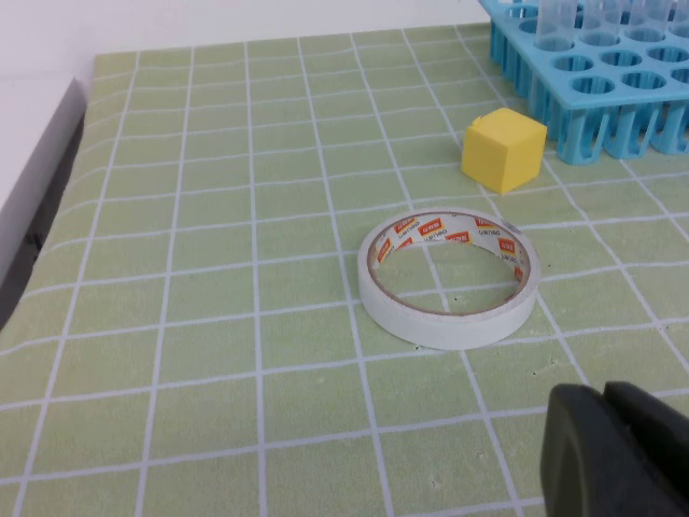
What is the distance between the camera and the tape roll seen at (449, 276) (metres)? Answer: Looks like 0.38 m.
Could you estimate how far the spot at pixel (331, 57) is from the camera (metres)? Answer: Approximately 0.64 m.
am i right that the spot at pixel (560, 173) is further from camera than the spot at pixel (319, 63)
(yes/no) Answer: No
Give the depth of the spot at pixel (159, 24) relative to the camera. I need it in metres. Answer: Maybe 0.65 m.
